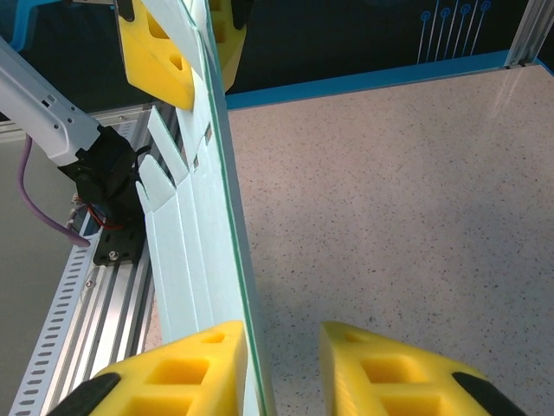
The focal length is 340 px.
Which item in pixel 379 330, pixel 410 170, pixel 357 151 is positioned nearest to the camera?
pixel 379 330

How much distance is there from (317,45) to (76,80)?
516 mm

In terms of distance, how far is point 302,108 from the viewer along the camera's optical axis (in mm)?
671

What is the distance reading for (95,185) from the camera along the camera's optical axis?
44.4 cm

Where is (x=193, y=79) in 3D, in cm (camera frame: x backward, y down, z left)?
(-14.2, -5.6, 3.6)

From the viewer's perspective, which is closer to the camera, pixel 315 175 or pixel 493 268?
pixel 493 268

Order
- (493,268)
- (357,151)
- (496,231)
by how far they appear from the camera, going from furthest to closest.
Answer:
(357,151)
(496,231)
(493,268)

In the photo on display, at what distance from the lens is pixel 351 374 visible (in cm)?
6.3

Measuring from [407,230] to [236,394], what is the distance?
43.5cm

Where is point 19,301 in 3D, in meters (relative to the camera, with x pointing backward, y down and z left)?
(-0.489, 0.131, 0.377)

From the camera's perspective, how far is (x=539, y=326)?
0.368 meters

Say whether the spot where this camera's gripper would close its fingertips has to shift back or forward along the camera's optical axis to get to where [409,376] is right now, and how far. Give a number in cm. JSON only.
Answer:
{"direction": "back", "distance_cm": 2.5}

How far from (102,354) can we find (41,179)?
410 millimetres

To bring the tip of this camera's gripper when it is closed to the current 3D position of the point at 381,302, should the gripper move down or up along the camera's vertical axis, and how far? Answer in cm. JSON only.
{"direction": "down", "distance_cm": 7.6}

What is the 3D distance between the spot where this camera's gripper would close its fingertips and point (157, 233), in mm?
217

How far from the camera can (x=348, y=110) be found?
2.122ft

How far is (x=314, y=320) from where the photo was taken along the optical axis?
40.9 centimetres

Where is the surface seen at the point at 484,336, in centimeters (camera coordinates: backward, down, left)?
(-37.0, 13.8, -22.7)

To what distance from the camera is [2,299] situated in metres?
0.495

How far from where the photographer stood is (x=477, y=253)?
430 mm

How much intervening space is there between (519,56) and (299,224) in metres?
0.614

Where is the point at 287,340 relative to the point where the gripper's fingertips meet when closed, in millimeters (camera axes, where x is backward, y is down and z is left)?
(-307, 117, -10)

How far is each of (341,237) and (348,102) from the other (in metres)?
0.313

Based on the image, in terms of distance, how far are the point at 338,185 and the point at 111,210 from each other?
0.347 m

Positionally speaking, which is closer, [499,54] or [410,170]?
[410,170]

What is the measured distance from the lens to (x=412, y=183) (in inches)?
20.32

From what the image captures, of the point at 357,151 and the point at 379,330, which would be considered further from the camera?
the point at 357,151
